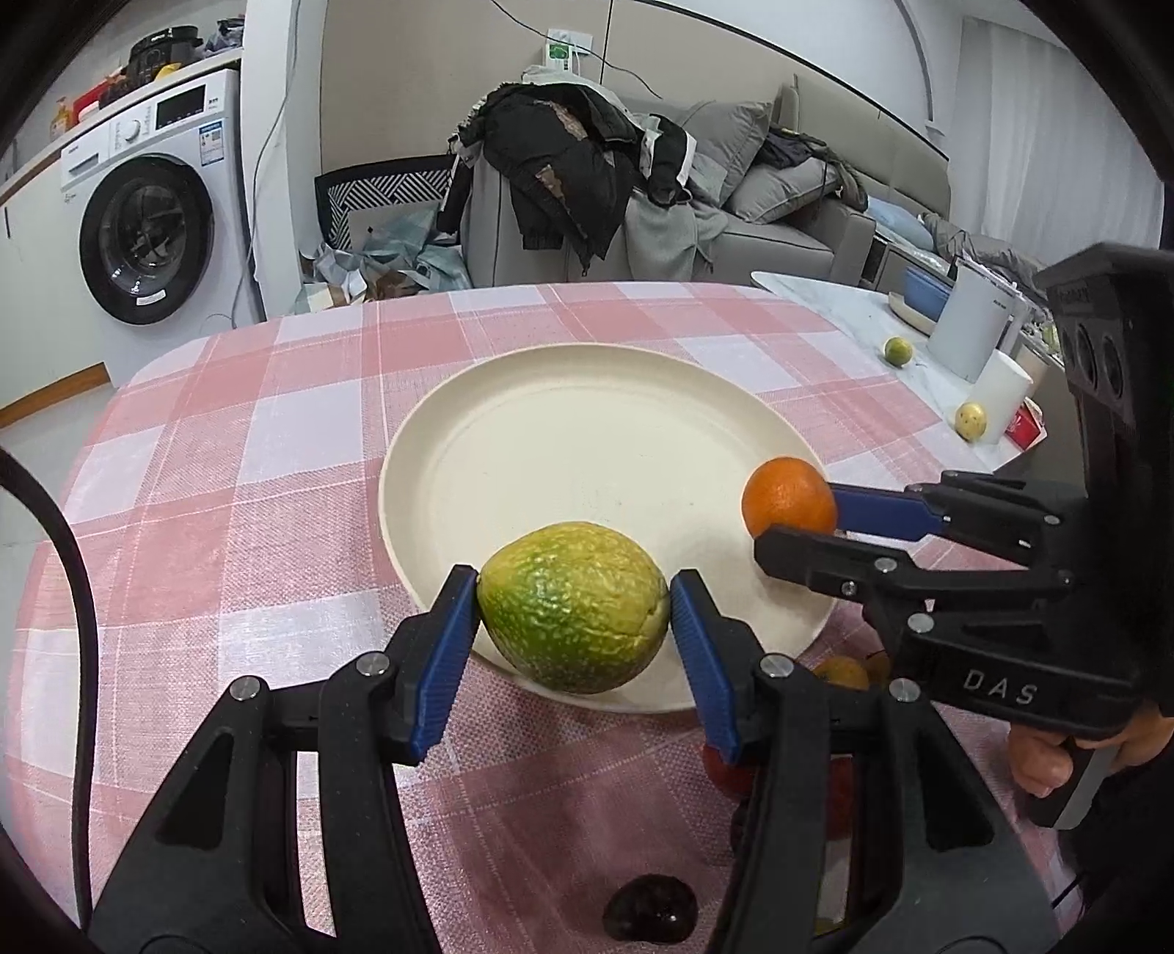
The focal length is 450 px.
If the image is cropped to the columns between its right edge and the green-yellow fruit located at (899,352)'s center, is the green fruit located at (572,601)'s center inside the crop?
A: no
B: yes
A
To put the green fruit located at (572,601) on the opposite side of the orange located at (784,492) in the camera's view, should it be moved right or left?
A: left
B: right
B
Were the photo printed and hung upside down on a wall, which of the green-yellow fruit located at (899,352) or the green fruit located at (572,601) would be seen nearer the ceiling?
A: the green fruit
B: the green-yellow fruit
A
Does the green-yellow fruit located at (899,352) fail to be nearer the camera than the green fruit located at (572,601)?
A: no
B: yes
B
